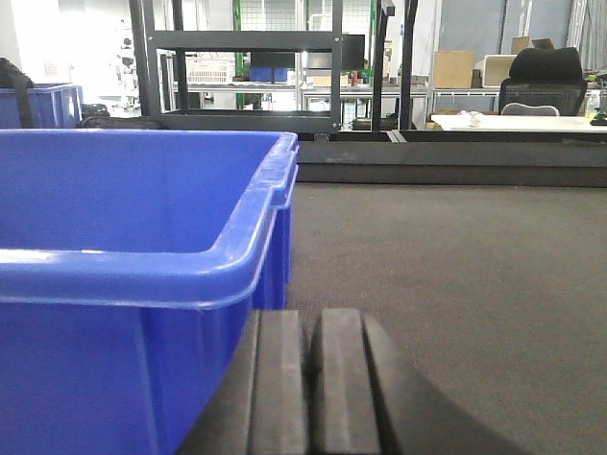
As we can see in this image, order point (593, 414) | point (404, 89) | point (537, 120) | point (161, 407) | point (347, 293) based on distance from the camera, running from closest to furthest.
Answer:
point (161, 407) → point (593, 414) → point (347, 293) → point (404, 89) → point (537, 120)

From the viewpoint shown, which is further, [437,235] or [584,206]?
[584,206]

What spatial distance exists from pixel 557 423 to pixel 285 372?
32.8cm

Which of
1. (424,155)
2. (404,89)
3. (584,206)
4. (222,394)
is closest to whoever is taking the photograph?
(222,394)

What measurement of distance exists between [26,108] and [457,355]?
1490 millimetres

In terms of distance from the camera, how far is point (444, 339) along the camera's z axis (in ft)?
1.437

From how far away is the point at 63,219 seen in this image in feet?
1.773

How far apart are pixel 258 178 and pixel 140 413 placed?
154 millimetres

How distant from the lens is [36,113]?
1.477 metres

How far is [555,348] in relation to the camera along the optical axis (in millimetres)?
424

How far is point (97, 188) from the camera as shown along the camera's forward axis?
524 mm

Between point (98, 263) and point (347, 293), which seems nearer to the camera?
point (98, 263)

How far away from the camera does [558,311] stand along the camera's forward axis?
486mm

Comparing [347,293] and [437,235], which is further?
[437,235]

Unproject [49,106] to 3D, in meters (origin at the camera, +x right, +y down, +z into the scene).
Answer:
(-0.786, -0.377, 1.472)

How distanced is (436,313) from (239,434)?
1.440ft

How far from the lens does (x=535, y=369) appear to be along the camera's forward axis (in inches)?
15.60

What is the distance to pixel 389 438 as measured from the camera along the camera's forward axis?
0.071 m

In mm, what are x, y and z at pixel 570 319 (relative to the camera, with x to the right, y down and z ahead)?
(261, 90, 471)

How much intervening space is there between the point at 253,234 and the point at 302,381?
12.4 cm

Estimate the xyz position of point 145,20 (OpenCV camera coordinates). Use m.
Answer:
(-0.524, -0.689, 1.568)

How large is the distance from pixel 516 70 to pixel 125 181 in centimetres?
298.4

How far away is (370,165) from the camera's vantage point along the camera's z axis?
38.72 inches
